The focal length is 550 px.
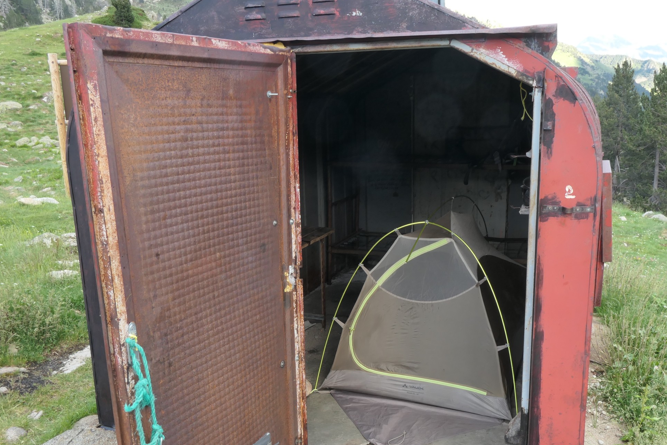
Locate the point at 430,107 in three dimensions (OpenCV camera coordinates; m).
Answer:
(1.55, -1.83, 8.86)

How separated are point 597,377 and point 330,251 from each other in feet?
12.5

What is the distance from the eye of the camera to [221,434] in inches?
114

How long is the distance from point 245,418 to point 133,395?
88cm

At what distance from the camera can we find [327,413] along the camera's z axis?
4533mm

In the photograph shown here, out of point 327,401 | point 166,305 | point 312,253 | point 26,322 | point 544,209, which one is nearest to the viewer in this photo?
point 166,305

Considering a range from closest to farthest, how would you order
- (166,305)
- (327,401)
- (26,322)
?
(166,305) < (327,401) < (26,322)

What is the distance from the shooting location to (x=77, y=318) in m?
6.10

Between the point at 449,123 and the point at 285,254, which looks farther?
the point at 449,123

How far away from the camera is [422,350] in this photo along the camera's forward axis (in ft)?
14.9

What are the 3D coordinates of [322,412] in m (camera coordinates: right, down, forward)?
(-0.09, 1.59, 4.55)

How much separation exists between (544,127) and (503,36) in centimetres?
54

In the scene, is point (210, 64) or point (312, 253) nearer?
point (210, 64)

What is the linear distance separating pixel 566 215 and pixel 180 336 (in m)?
2.13

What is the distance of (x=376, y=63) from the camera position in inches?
282

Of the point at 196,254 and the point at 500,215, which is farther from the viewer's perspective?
the point at 500,215

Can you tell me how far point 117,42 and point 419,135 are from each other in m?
7.12

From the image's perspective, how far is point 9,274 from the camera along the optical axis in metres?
6.70

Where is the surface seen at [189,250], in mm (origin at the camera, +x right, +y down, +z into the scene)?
(-680, 134, 2649)

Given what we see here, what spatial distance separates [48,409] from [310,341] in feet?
8.55

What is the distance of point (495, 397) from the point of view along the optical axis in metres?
4.34

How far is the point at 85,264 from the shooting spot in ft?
12.9

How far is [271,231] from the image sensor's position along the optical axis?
3.20 m
